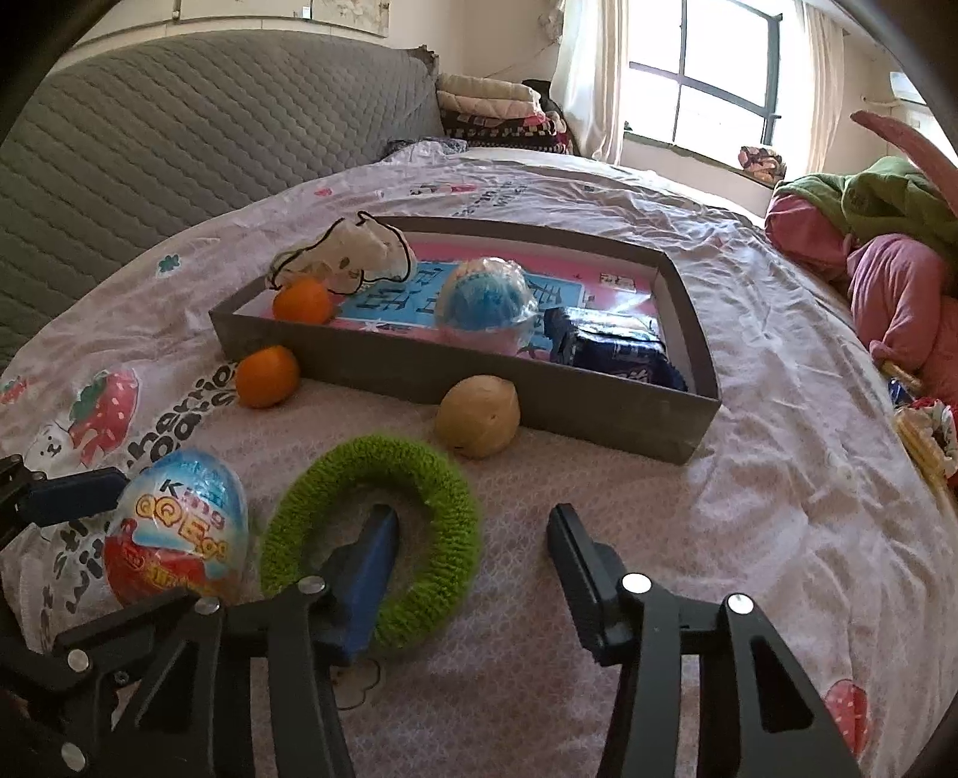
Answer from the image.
distance from camera to the dark blue snack packet located at <627, 347> in cm?
15.5 centimetres
How wide is the yellowish fruit located at <477, 419>, so I know how far to open the claw in cm?
3.1 centimetres
Roughly how far is the dark blue snack packet located at <627, 347> from the yellowish fruit located at <477, 419> in the actual scene in cm?
7.7 centimetres
How far is the yellowish fruit located at <477, 419> from where the picture was taken in cm?
13.9 centimetres
